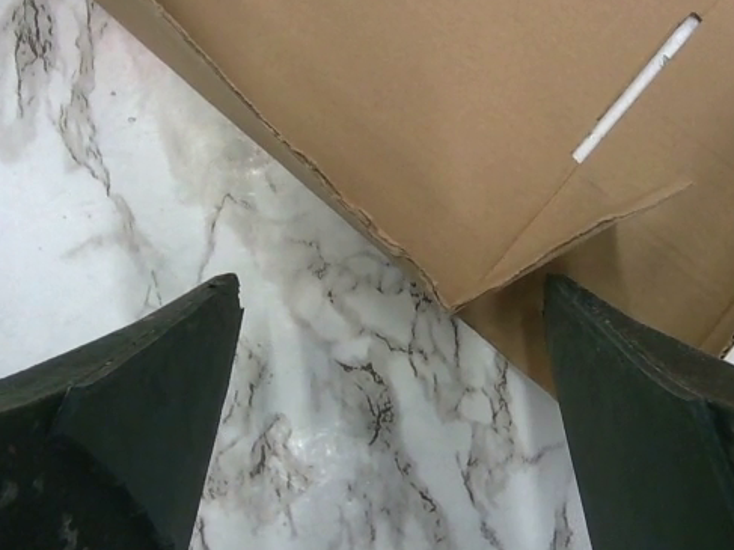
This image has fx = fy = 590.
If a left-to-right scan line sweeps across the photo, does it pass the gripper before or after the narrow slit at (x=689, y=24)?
Before.
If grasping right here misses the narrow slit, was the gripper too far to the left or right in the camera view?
Left.
